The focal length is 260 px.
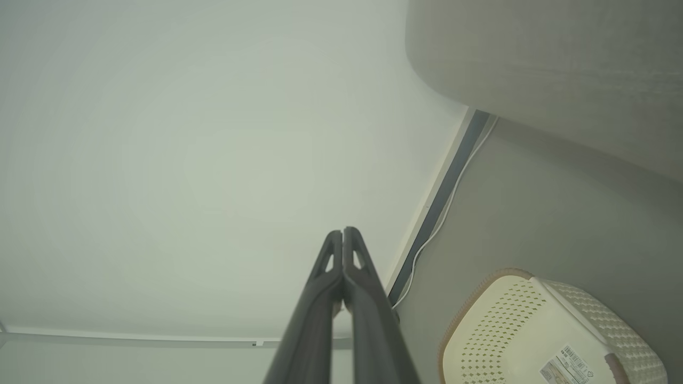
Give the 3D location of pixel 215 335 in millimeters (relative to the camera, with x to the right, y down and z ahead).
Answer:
(-442, 440, 926)

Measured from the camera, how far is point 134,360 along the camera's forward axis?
2.765ft

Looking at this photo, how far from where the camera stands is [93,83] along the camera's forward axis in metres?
0.520

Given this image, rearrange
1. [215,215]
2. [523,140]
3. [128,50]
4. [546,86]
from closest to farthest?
[546,86]
[128,50]
[523,140]
[215,215]

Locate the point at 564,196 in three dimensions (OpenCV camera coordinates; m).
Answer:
(0.426, -0.031, 0.483)

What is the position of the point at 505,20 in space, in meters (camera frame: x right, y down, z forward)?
(0.127, -0.148, 0.194)

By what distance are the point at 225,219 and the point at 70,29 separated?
0.492 m

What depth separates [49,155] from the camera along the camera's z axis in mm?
569

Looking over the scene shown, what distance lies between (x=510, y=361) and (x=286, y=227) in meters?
0.618

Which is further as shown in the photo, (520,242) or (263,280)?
(263,280)

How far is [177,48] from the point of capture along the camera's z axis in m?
0.518

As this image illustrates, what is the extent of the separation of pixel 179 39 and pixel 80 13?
0.179 metres

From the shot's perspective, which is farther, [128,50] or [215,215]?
[215,215]

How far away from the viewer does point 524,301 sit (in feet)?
1.471

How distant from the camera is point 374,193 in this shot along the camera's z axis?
769 millimetres

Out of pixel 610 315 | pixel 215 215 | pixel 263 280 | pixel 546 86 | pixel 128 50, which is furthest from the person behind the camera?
pixel 263 280

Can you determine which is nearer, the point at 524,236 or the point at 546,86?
the point at 546,86

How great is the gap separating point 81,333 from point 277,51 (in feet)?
3.556

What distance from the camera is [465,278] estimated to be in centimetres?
69.7

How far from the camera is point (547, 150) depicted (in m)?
0.529

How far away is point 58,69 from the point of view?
0.495 meters

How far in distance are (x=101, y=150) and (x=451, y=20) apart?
0.735 m

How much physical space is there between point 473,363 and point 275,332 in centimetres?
69.8
